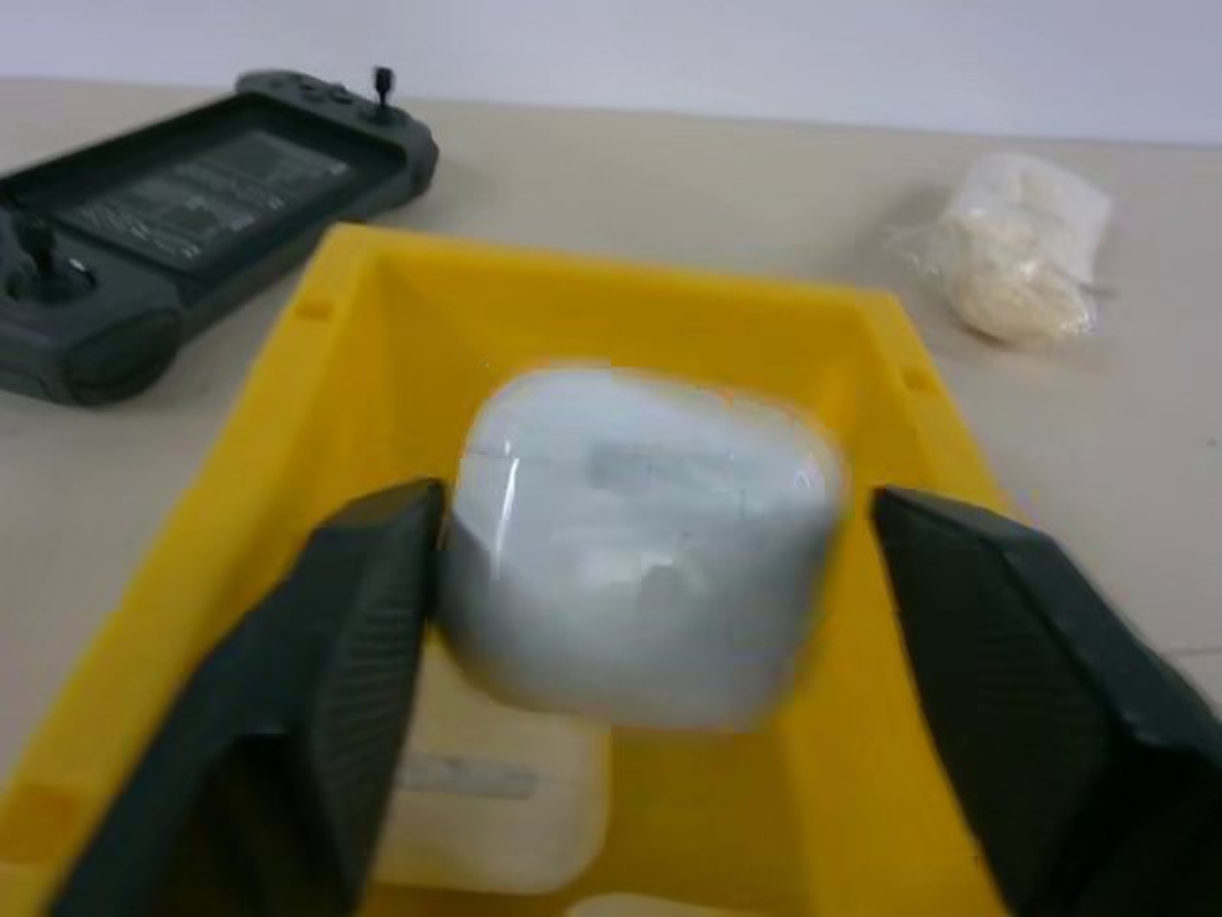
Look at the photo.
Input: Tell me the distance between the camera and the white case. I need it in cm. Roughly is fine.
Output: about 9 cm
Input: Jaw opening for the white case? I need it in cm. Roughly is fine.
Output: about 5 cm
